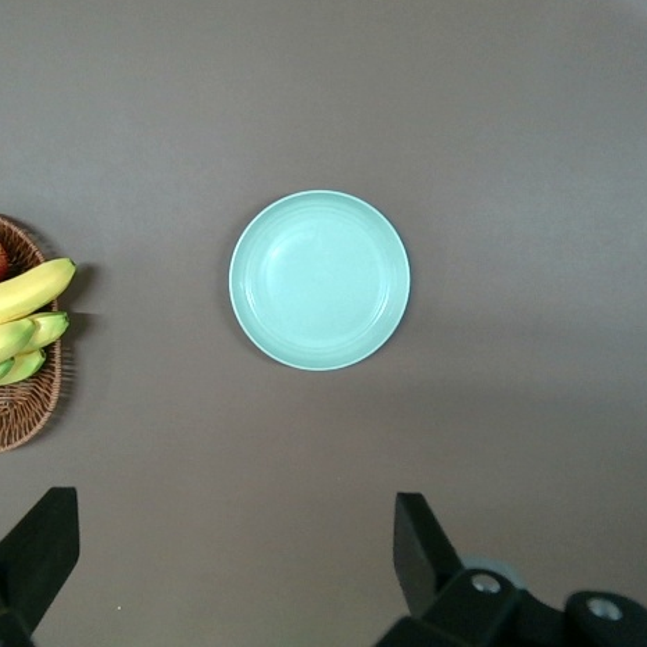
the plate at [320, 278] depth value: 61.4 centimeters
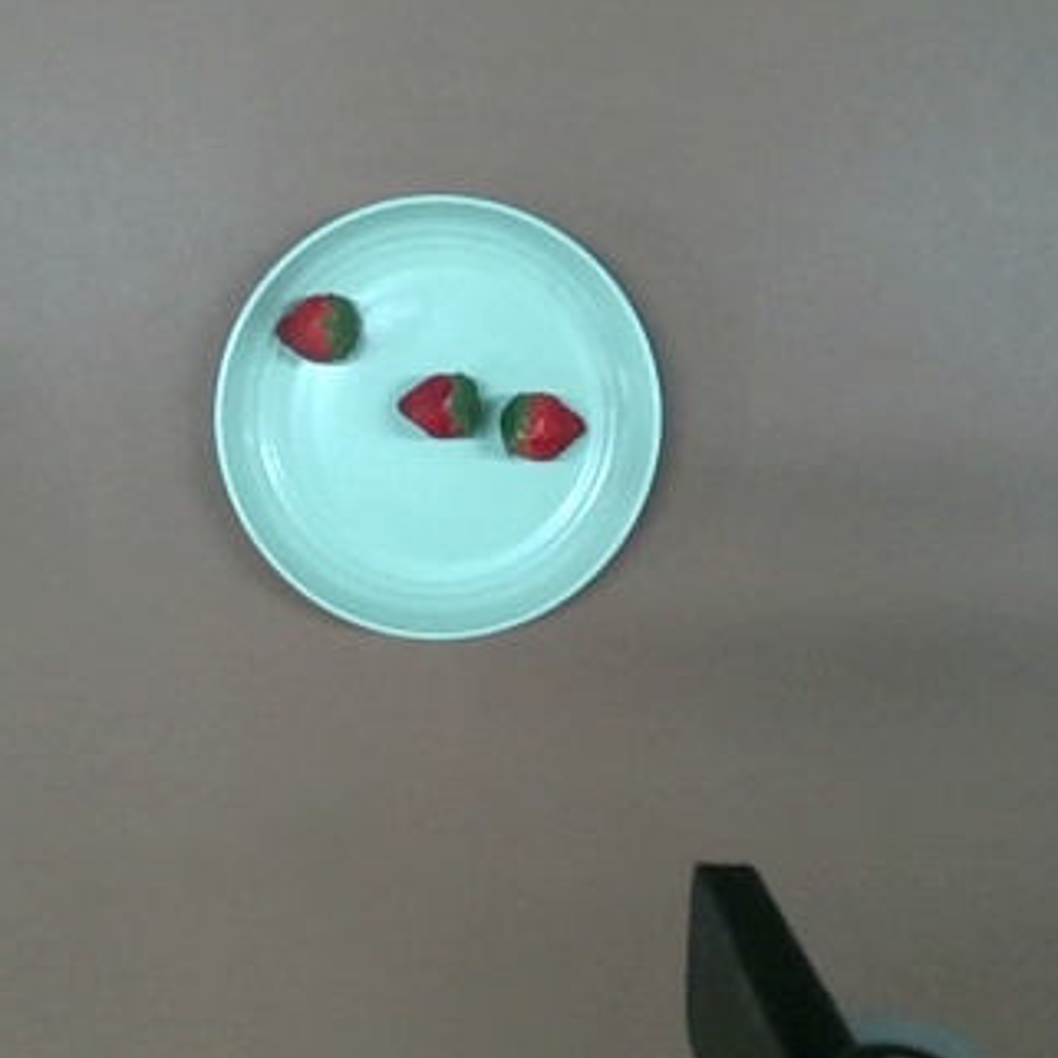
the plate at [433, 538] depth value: 59.6 centimeters
